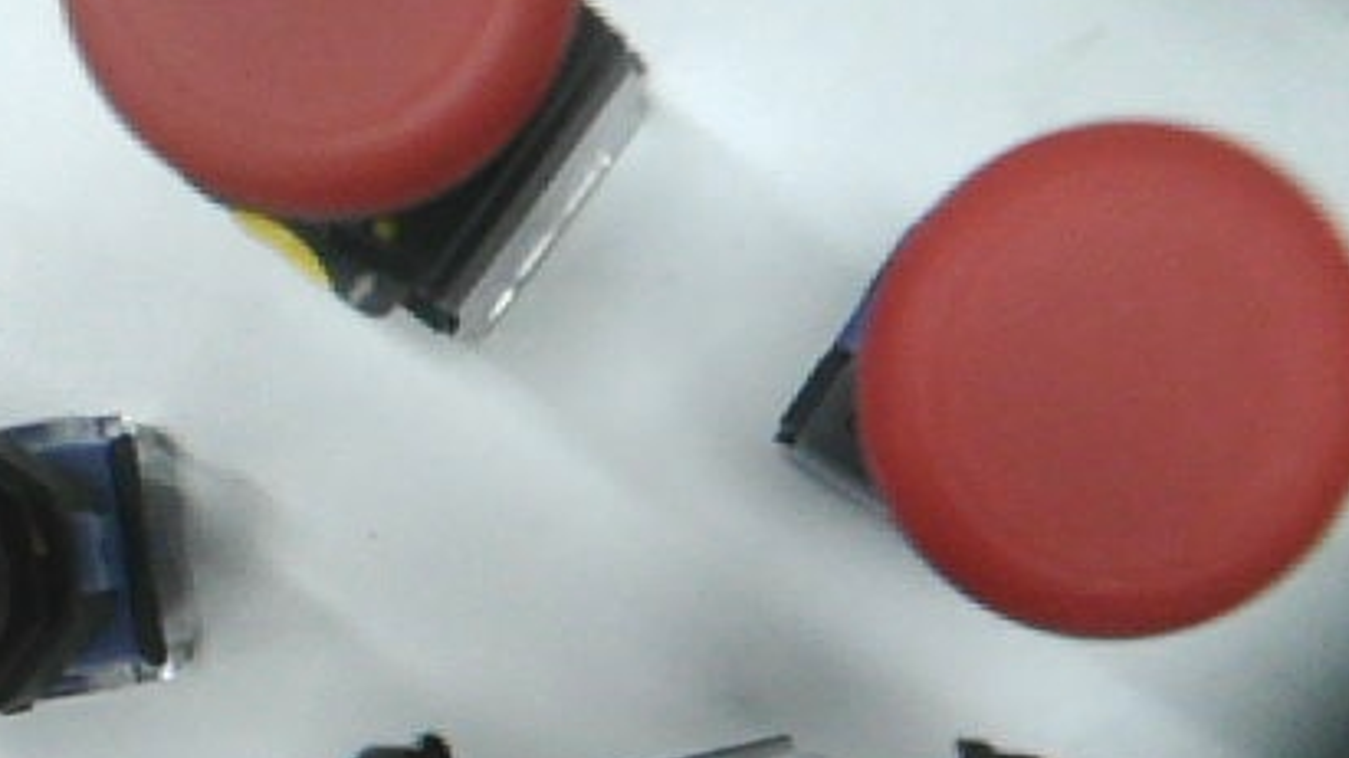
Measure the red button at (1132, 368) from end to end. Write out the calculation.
True span ≈ 3.8 cm
Opposite edges: (936, 565), (1305, 196)
Span in pixels = √((1305 − 936)² + (565 − 196)²) = 522 px
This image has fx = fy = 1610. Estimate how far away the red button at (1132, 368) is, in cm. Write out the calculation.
Distance = focal length × true span / span in pixels = 1610 × 3.8 / 522 = 11.7 cm
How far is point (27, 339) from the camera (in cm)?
19.3
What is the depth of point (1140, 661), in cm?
19.3
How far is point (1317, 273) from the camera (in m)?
0.12
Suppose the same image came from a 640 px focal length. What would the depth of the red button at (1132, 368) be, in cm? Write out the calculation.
Distance = focal length × true span / span in pixels = 640 × 3.8 / 522 = 4.7 cm
